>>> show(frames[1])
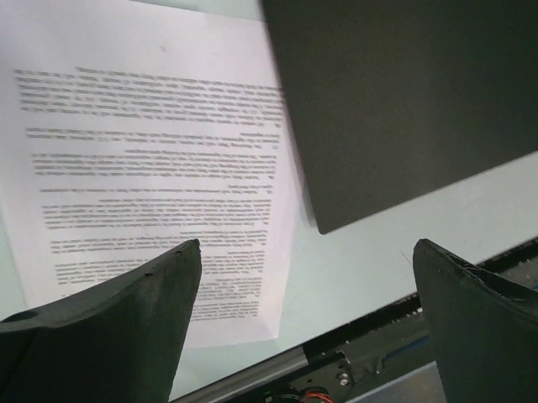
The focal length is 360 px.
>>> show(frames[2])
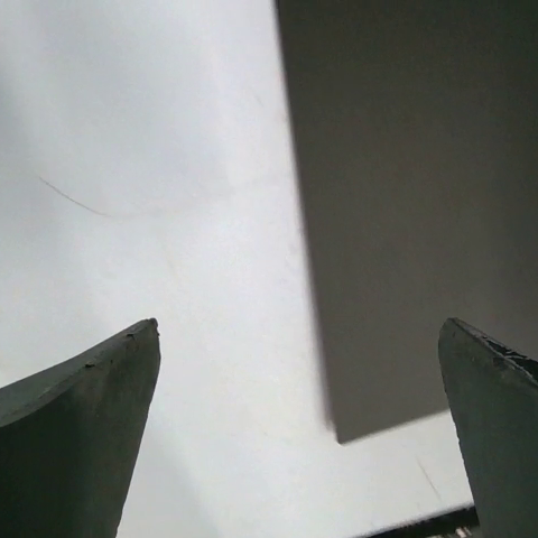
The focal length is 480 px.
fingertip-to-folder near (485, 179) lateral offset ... right by 10.5 centimetres
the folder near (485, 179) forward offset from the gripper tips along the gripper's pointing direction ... 13.2 centimetres
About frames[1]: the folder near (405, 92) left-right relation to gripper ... right
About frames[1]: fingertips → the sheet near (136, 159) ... 16.5 centimetres
